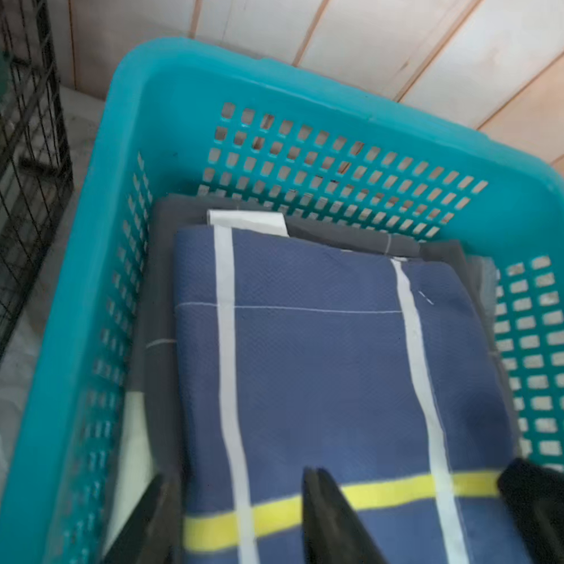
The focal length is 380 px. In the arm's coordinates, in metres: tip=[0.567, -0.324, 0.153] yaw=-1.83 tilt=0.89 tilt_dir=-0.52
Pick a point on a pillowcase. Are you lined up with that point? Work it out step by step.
Pillowcase: pixel (324, 379)
Going straight down, the gripper lands at: (202, 464)
Error right in the picture ≈ 0.051 m
Error up in the picture ≈ 0.029 m
Picture right, in the arm's axes = (cos(yaw), sin(yaw)) = (cos(-1.83), sin(-1.83)) = (-0.256, -0.967)
Picture up, in the arm's axes = (-sin(yaw), cos(yaw)) = (0.967, -0.256)
Move = error right * picture right + error up * picture up = 0.051 * (-0.256, -0.967) + 0.029 * (0.967, -0.256) = (0.015, -0.057) m
Target = tip + move = (0.567, -0.324) + (0.015, -0.057) = (0.582, -0.381) m
Distance to move = sqrt(0.015^2 + (-0.057)^2) = 0.059 m
Lined up (within 0.02 m)? 0.059 >= 0.02, so no
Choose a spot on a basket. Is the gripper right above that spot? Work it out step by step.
Basket: pixel (295, 79)
Going straight down, the gripper lands at: (202, 464)
Error right in the picture ≈ 0.028 m
Error up in the picture ≈ 0.145 m
Picture right, in the arm's axes = (cos(yaw), sin(yaw)) = (cos(-1.83), sin(-1.83)) = (-0.256, -0.967)
Picture up, in the arm's axes = (-sin(yaw), cos(yaw)) = (0.967, -0.256)
Move = error right * picture right + error up * picture up = 0.028 * (-0.256, -0.967) + 0.145 * (0.967, -0.256) = (0.133, -0.064) m
Target = tip + move = (0.567, -0.324) + (0.133, -0.064) = (0.700, -0.388) m
Distance to move = sqrt(0.133^2 + (-0.064)^2) = 0.148 m
Lined up (within 0.02 m)? 0.148 >= 0.02, so no
